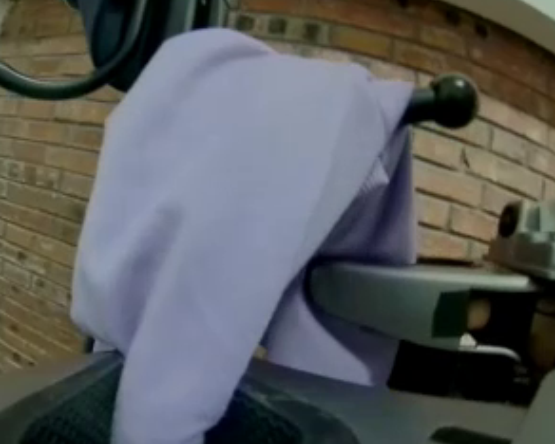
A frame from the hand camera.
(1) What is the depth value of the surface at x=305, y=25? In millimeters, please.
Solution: 532 mm
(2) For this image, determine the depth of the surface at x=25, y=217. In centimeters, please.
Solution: 53.2 cm
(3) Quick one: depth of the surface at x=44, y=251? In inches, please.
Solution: 21.5 in
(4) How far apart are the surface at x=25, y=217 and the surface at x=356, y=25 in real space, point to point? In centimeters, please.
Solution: 88.2 cm
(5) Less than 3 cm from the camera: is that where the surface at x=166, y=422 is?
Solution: no
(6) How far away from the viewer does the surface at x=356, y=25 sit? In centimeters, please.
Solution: 53.8 cm
